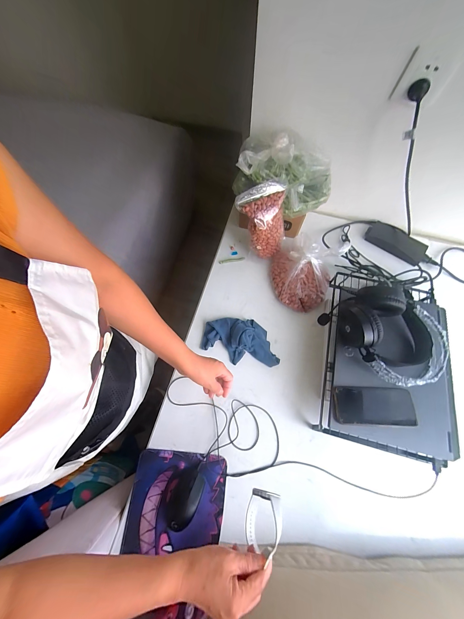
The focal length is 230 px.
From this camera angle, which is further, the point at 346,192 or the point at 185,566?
the point at 346,192

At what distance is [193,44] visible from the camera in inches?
22.74

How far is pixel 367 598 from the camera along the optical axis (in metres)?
0.403

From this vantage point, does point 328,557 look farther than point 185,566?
Yes

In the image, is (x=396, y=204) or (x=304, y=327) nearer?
(x=304, y=327)

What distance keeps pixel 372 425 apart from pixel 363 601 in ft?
0.929

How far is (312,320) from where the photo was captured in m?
0.667

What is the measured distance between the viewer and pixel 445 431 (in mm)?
479

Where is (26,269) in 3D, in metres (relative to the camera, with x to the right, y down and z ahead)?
(-0.173, -0.034, 0.194)

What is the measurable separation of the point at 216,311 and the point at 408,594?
67.4 cm

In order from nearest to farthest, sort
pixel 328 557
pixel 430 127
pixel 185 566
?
pixel 185 566 < pixel 328 557 < pixel 430 127

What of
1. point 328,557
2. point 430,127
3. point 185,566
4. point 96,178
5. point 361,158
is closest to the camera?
point 185,566

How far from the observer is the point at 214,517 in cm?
50.0

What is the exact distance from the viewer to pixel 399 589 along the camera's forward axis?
0.411 meters

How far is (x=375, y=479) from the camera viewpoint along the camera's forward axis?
51.5cm

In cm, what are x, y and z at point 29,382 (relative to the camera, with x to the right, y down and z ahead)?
(-19.4, 7.0, 22.0)

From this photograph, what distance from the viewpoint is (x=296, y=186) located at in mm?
647

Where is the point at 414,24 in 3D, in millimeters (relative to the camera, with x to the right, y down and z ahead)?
(312, -486, 394)

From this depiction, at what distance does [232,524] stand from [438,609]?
36.1 centimetres

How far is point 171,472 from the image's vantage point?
53.7 cm

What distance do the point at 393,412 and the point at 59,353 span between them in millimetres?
604

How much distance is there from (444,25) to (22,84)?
4.947 feet

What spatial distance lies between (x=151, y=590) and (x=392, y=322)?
64.1cm
